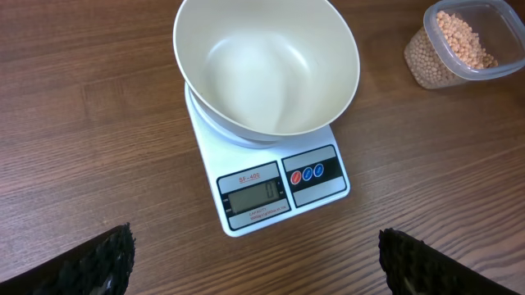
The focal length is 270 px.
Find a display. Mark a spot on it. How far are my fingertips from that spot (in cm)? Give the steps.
Where the fingertips would meet: at (260, 242), depth ~ 9.5 cm
Display: at (247, 199), depth ~ 27.1 cm
Forward = object depth - fingertip depth = 27.1 - 9.5 = 17.6 cm
Right of the fingertips ~ -1.5 cm
Down from the fingertips ~ 1.8 cm
Distance = sqrt(forward**2 + right**2 + down**2) = sqrt(17.6**2 + (-1.5)**2 + 1.8**2) = 17.8 cm
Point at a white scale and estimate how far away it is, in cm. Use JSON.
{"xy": [283, 179], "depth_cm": 28.5}
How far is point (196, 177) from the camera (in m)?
0.284
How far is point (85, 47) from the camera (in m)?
0.297
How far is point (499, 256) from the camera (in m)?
0.343
